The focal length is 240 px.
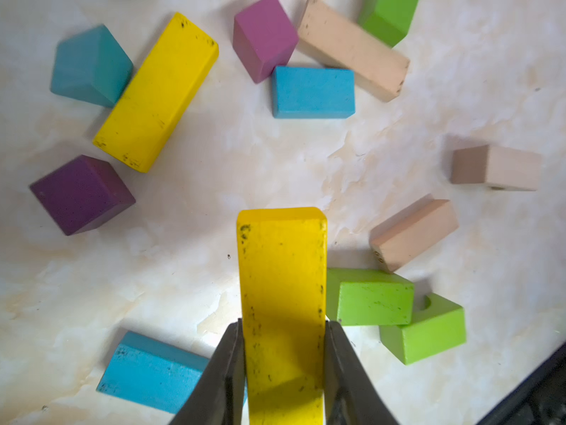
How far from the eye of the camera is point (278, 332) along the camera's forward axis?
0.08 meters

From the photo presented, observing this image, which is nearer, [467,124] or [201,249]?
[201,249]

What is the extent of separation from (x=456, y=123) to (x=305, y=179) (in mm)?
154

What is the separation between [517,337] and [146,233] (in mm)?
363

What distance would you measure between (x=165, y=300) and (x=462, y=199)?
263mm

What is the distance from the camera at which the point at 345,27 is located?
6.55 inches

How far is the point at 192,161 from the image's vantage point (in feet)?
0.53

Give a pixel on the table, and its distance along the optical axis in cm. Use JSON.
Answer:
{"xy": [48, 287], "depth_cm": 14.6}

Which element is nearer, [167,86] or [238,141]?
[167,86]

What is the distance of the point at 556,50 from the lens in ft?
0.80

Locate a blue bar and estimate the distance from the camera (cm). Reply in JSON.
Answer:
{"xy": [151, 371], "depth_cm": 15.2}

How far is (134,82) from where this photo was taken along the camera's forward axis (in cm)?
13.5

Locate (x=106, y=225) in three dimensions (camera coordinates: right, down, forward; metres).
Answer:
(-0.113, 0.007, 0.151)

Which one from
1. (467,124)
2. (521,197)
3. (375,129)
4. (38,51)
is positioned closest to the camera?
(38,51)

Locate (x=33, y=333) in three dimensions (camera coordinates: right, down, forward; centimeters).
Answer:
(-15.2, 6.9, 14.6)

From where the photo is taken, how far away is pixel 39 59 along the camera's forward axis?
0.14 m

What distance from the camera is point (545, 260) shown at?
0.843 feet

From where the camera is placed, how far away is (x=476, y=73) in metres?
0.22

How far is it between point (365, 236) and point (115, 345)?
194mm

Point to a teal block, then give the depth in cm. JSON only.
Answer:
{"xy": [90, 66], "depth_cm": 11.5}
